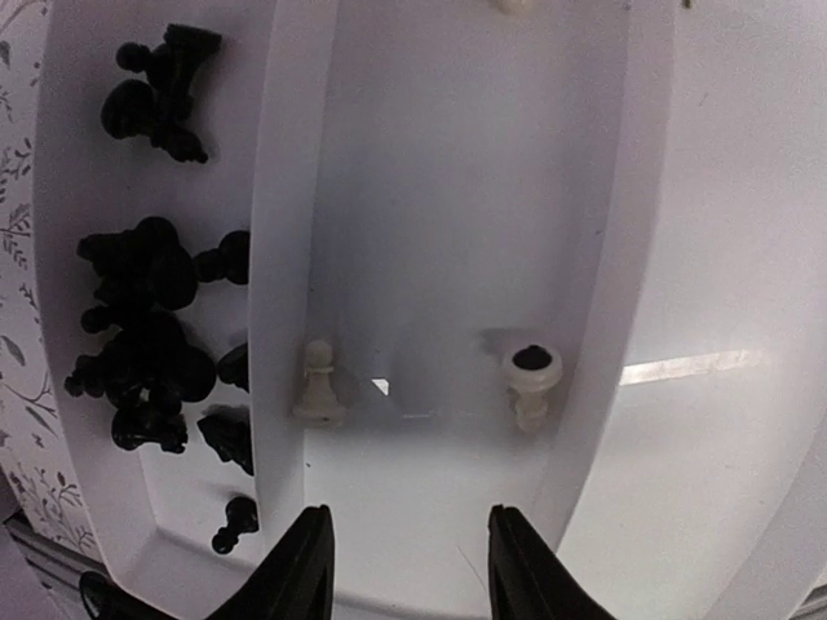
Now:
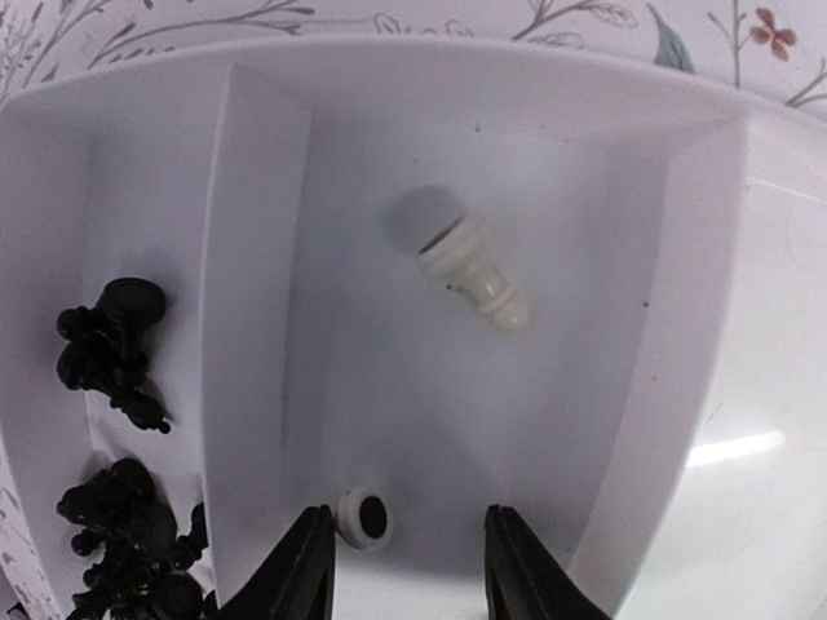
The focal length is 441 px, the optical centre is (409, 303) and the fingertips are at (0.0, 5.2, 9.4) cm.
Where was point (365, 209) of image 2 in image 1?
out of view
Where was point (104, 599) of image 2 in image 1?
[114, 366]
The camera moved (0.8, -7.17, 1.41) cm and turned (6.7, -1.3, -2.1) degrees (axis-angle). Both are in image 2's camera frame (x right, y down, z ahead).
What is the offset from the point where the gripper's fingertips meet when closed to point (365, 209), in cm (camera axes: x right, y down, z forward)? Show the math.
Match in image 1: out of view, so can't triangulate
Estimated depth ≈ 9.2 cm
Right of the camera = (x - centre x) × depth / focal length = (365 - 409) × 9.2 / 441 = -0.9 cm
Down from the camera = (y - centre y) × depth / focal length = (209 - 303) × 9.2 / 441 = -2.0 cm
Offset = (right, down, depth) - fingertips = (-0.9, -2.0, 9.2) - (0.0, 5.2, 9.4) = (-0.9, -7.2, -0.2) cm
Between the fingers? no
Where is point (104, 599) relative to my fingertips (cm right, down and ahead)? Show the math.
Match in image 1: (114, 366)
Lens distortion: too large to triangulate
Estimated depth ≈ 10.1 cm
Right of the camera ≈ -10.4 cm
Down from the camera ≈ 10.1 cm
Offset = (right, down, depth) - fingertips = (-10.4, 10.1, 10.1) - (0.0, 5.2, 9.4) = (-10.4, 4.9, 0.7) cm
Between the fingers? no
